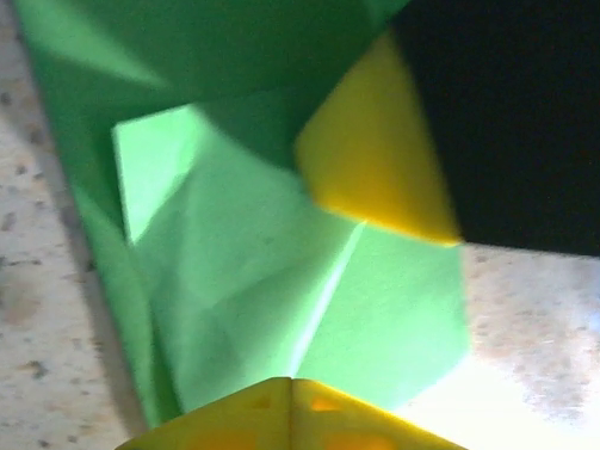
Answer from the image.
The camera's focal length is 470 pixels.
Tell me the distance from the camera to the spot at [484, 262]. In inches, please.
5.8 inches

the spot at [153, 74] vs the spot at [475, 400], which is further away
The spot at [475, 400]

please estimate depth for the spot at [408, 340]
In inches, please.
5.2 inches

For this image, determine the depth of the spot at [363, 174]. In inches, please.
3.3 inches

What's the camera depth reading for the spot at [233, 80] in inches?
3.7 inches

